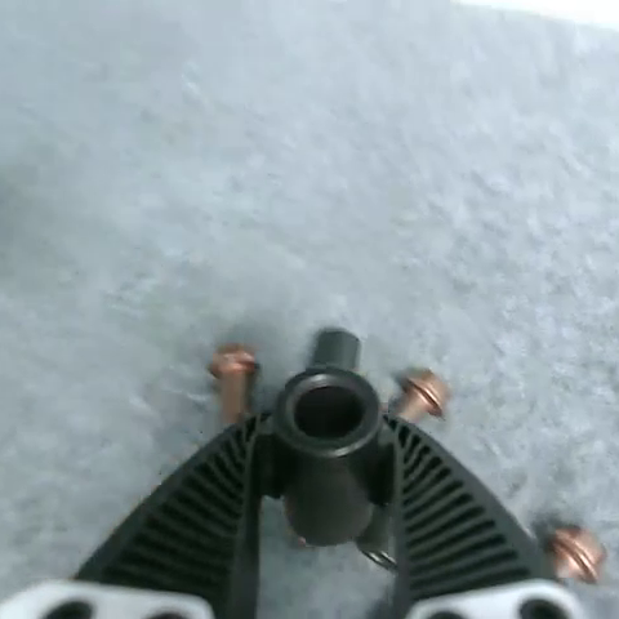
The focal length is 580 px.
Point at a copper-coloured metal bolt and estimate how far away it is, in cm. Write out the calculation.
Location: (577, 553)
Opposite edges: (573, 577), (581, 528)
Size in pixels = √((581 - 573)² + (577 - 528)²) = 50 px
Actual size ≈ 1.4 cm
Depth = focal length · actual size / size in pixels = 580 · 1.4 / 50 = 16.2 cm
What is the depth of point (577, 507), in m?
0.194
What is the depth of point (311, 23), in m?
0.380
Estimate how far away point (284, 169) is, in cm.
30.1
